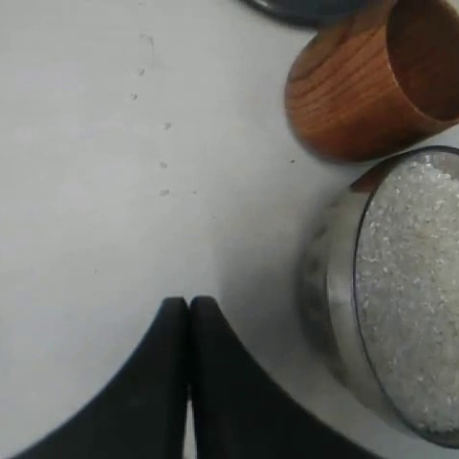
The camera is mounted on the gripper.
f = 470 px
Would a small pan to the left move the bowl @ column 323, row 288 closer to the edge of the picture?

yes

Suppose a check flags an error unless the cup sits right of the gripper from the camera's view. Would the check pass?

yes

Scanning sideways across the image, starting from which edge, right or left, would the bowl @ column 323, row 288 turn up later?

left

